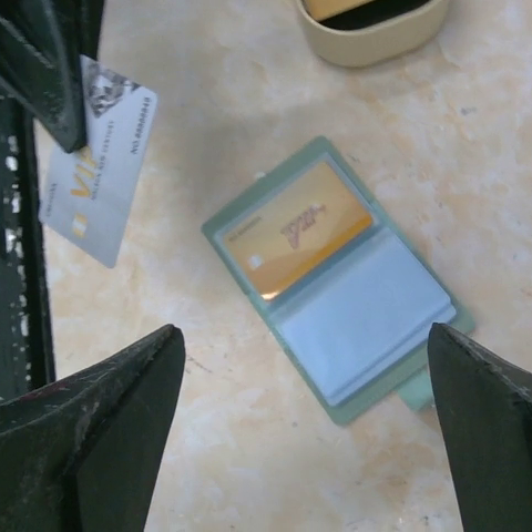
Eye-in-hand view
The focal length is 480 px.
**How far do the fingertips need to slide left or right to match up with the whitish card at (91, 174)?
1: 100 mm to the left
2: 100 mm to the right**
1

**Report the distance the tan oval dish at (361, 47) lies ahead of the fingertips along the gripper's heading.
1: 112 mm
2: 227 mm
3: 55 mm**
2

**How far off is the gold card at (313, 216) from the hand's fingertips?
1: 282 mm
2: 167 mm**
2

